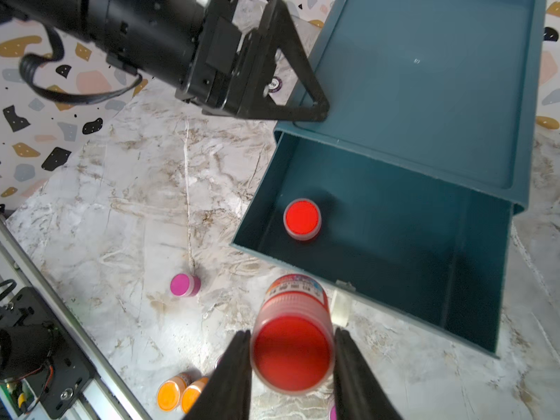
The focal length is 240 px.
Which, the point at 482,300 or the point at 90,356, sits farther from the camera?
the point at 90,356

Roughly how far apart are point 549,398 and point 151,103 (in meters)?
0.801

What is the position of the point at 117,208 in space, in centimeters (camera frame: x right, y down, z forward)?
(-30.2, -0.2, 45.8)

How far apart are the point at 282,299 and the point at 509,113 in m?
0.218

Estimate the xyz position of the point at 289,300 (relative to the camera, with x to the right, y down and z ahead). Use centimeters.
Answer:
(0.4, 3.3, 9.3)

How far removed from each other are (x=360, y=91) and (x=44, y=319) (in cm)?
55.1

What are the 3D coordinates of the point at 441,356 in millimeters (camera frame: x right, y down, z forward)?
(220, 186, 308)

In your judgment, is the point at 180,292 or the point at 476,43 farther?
the point at 180,292

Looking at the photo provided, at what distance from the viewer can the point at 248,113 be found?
14.2 centimetres

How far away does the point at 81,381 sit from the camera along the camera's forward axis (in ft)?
1.181

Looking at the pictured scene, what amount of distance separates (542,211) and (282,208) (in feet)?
1.385

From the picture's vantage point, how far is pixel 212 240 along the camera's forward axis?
41.1cm

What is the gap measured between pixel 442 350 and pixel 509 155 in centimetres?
26.9

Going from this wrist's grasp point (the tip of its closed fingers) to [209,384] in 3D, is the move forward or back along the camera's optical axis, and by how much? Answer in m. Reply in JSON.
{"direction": "back", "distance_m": 0.027}

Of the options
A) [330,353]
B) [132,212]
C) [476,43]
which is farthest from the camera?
[132,212]

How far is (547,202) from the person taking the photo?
34.8 cm

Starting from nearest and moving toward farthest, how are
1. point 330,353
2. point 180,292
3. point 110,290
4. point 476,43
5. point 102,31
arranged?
point 330,353, point 102,31, point 476,43, point 180,292, point 110,290

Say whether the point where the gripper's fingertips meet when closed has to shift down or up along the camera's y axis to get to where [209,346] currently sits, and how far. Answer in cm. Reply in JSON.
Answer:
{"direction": "down", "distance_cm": 13.9}

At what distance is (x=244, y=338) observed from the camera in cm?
8.9

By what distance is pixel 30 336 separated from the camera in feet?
1.175

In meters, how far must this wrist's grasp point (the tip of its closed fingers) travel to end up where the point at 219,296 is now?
0.311

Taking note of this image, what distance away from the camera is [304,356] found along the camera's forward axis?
8.4 centimetres

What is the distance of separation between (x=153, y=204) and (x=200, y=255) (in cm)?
13.6

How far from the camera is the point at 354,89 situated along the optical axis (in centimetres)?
19.8

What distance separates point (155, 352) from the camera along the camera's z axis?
0.367 metres

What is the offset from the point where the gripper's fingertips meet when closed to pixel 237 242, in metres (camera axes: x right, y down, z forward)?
(-0.039, -0.027, 0.092)

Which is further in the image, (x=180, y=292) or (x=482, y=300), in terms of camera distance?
(x=180, y=292)
